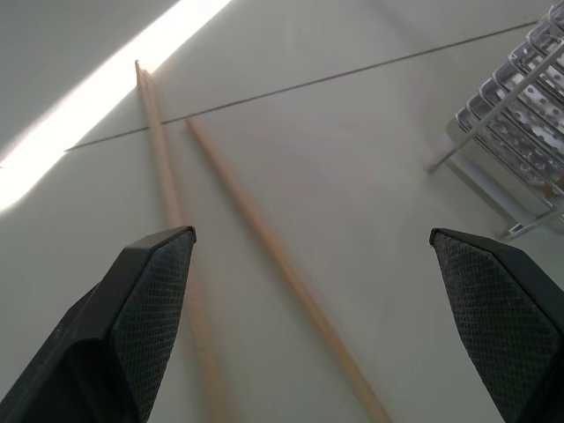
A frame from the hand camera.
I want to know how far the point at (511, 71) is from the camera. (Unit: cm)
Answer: Approx. 15.9 cm.
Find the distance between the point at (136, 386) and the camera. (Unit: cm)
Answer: Approx. 6.4 cm.
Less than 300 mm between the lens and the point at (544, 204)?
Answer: Yes.
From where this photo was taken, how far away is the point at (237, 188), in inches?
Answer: Approx. 7.3 in.
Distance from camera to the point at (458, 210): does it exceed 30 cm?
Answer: No.
